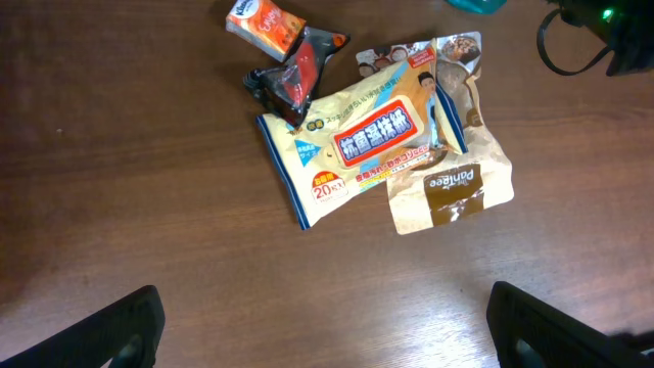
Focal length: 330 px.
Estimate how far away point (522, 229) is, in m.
0.44
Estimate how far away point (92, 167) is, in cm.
34.2
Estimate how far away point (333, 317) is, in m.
0.38
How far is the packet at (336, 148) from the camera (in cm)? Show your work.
Real size ≈ 18.4 cm
Edges: (280, 173), (438, 104)
Size in pixels = √((438 − 280)² + (173 − 104)²) = 172 px
Depth = focal length × real size ÷ size in pixels = 330 × 18.4 ÷ 172 = 35.3 cm
